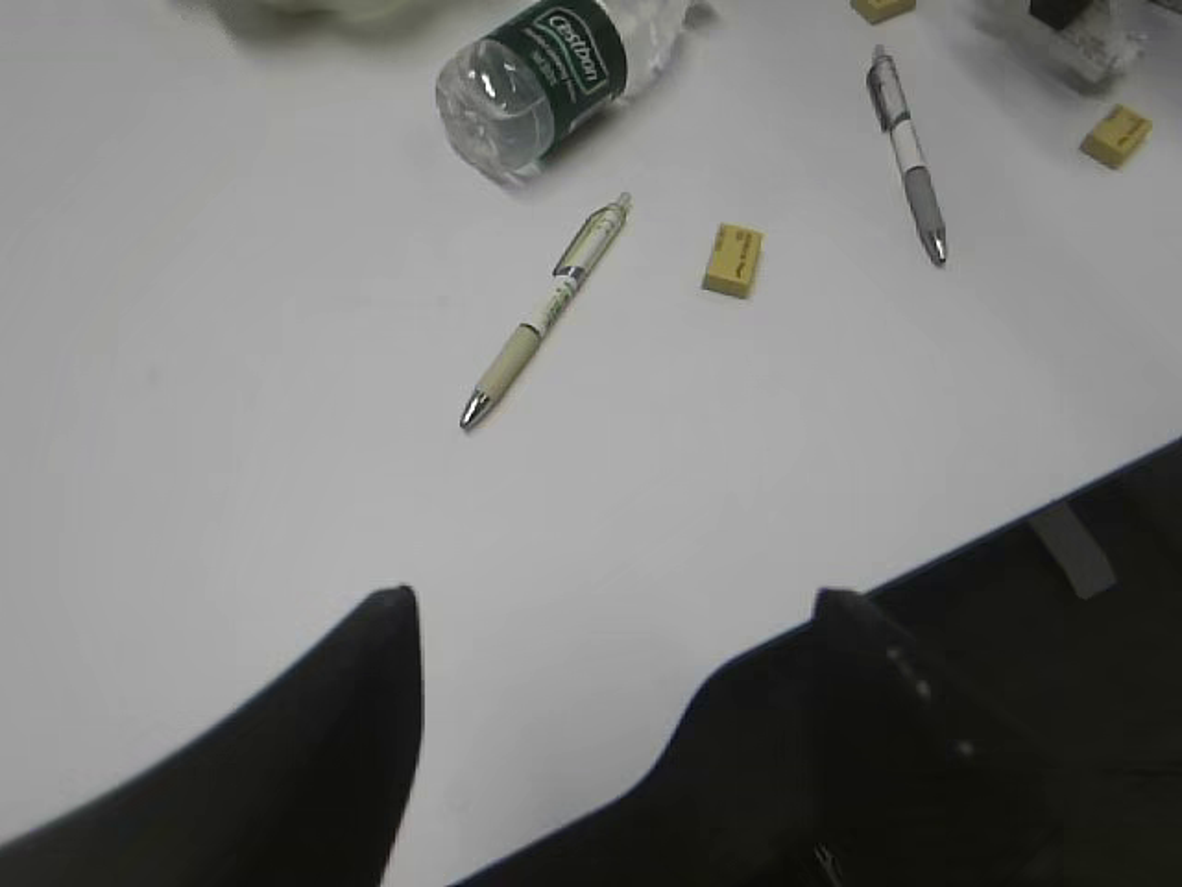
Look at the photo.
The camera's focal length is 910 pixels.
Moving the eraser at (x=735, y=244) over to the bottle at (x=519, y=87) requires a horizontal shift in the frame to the left.
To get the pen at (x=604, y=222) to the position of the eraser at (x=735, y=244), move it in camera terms 6.0 cm right, 1.2 cm down and 0.7 cm back.
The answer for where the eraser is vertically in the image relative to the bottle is down.
